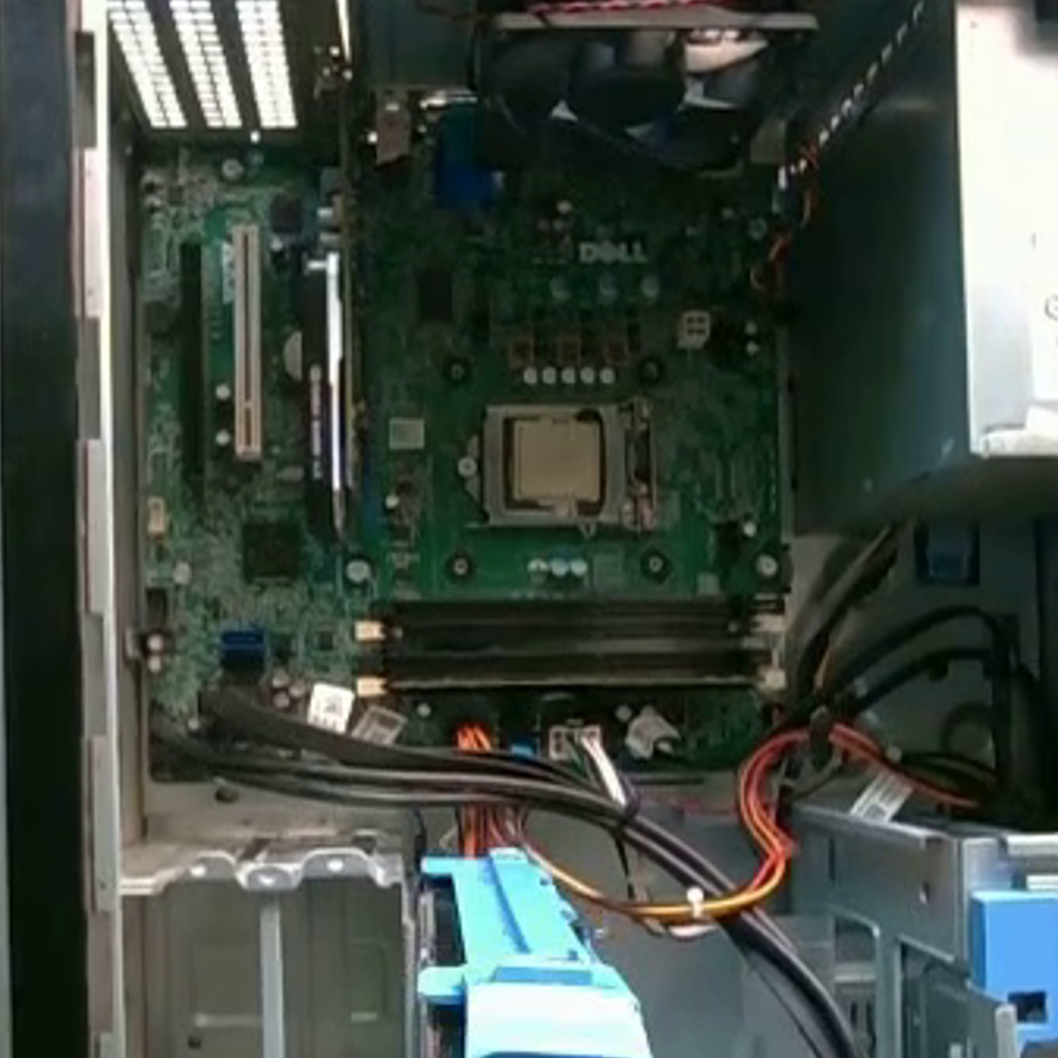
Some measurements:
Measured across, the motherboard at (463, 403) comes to 24.3 centimetres.
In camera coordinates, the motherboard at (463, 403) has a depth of 47.1 centimetres.
